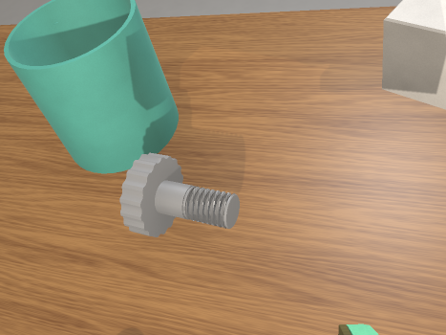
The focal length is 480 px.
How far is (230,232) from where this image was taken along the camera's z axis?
0.929 feet

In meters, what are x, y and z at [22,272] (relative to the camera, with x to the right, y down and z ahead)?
(-0.126, 0.065, 0.297)

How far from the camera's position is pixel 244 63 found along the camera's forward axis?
1.254 ft

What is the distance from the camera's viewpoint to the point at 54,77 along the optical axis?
0.27 m

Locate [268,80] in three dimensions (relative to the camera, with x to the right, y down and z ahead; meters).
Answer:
(0.035, -0.066, 0.362)

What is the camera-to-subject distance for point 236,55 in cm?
39.1

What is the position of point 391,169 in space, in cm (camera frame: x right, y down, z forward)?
(9.9, 0.0, 28.8)

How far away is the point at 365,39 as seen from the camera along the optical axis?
0.37 meters

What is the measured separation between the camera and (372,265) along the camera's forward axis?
0.25 metres

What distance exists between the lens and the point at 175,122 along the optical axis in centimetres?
34.8

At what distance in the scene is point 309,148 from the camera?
0.31 meters

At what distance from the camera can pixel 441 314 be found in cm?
23.1
